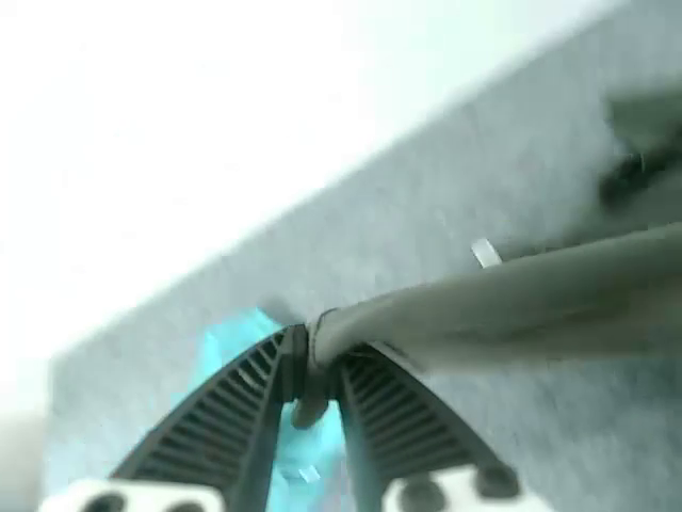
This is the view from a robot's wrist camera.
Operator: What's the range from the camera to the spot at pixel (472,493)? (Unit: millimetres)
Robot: Estimated at 74 mm.
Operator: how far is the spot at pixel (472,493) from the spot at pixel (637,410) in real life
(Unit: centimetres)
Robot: That's roughly 29.1 cm.
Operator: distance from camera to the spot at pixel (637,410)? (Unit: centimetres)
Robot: It's 30.3 cm away.
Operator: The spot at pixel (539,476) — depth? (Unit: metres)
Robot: The spot at pixel (539,476) sits about 0.309 m away.
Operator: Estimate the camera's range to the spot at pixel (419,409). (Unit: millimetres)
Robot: About 98 mm from the camera.
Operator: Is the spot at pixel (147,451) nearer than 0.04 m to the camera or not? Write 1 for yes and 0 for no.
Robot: 0
